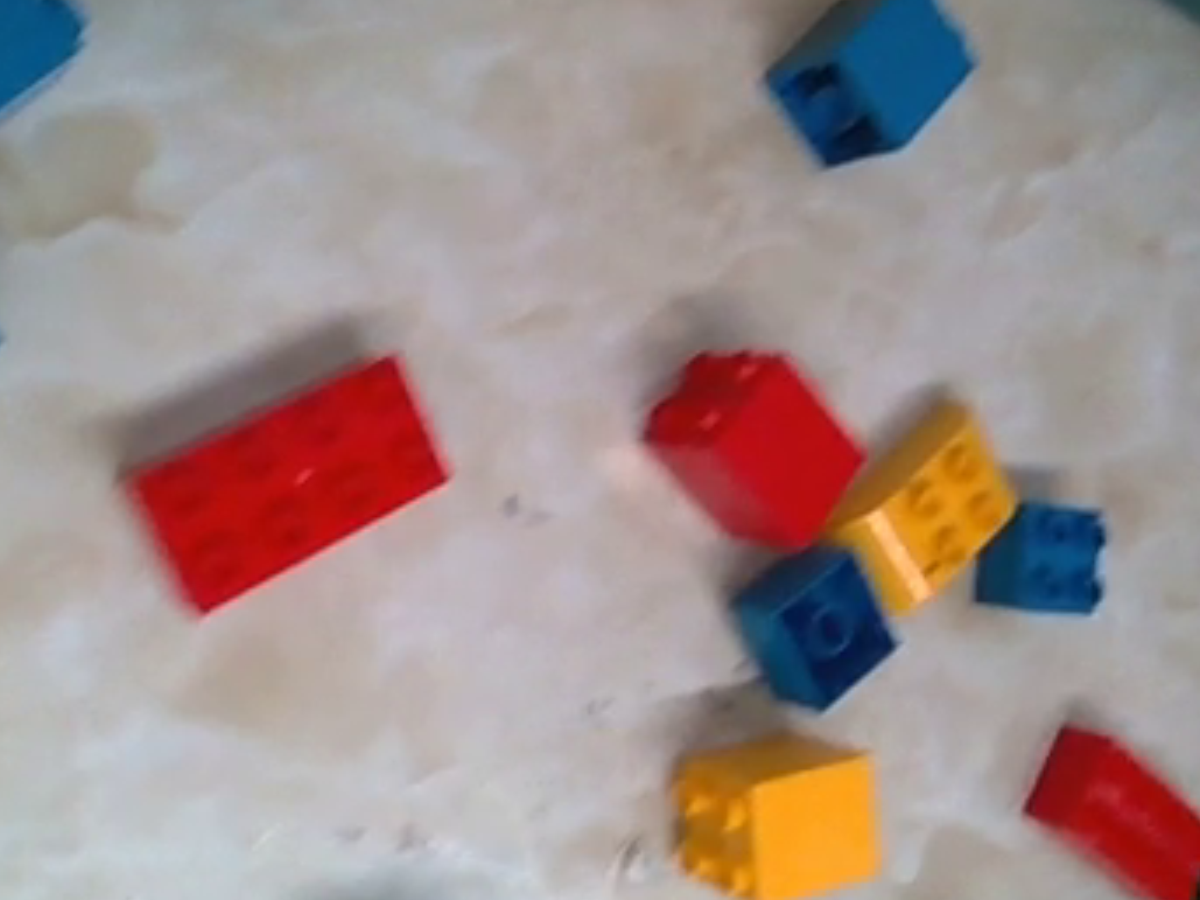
[request] what is distance of the red lego at (x=260, y=495) to the camera
[reply] 286 mm
[request] How wide is the red lego at (x=260, y=495), so I know how far to open the claw?
[reply] 31 mm
[request] Actual length of the red lego at (x=260, y=495), please.
[reply] 61 mm
